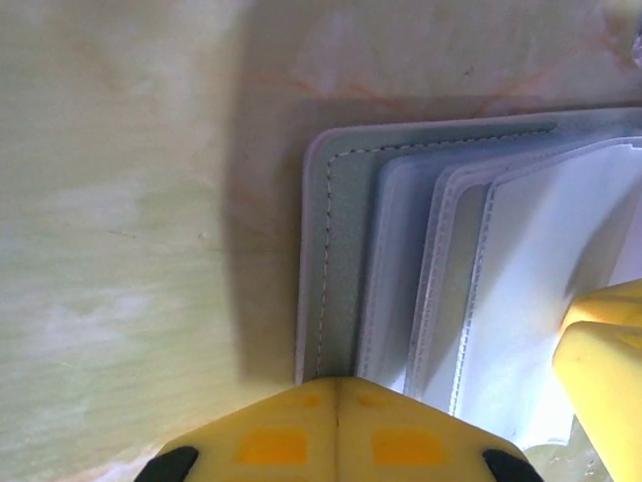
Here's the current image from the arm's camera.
- How far is the point at (340, 63) from where the picture was taken? I need it in m.
- about 0.070 meters
- Estimate, in the real 3D scene, the distance from the point at (87, 282) to the point at (16, 113). I need it in m.
- about 0.024 meters
- what is distance of the point at (371, 63) to the camera
I need it in m.
- about 0.072 meters
- From where the camera is, is the point at (87, 282) the more distant one compared to the point at (592, 76)? Yes or no?
- no
